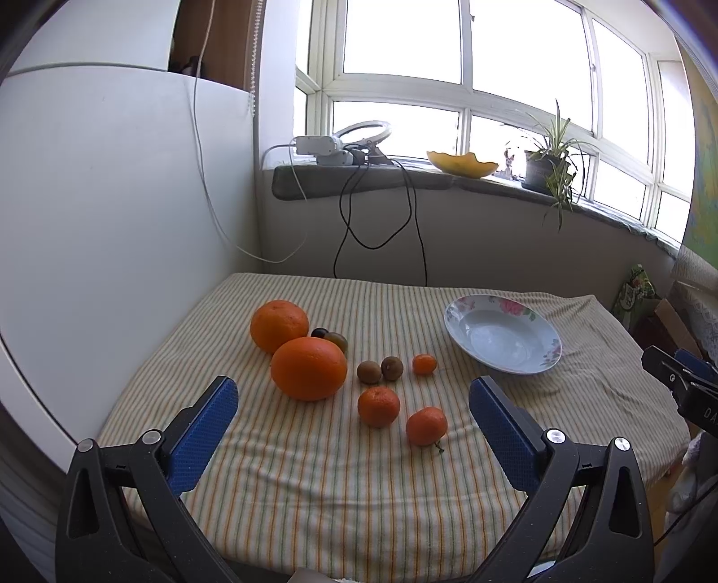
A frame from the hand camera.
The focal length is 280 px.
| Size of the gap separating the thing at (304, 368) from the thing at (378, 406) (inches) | 1 |
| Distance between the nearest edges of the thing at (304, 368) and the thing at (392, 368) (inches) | 2 |
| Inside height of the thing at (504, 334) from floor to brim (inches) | 1 |
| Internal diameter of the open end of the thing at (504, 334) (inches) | 6 |
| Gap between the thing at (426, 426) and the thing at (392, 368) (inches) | 3 |
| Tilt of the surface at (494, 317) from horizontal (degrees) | 27 |
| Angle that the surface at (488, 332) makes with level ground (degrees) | 7 |
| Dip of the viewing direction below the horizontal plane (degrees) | 29 |
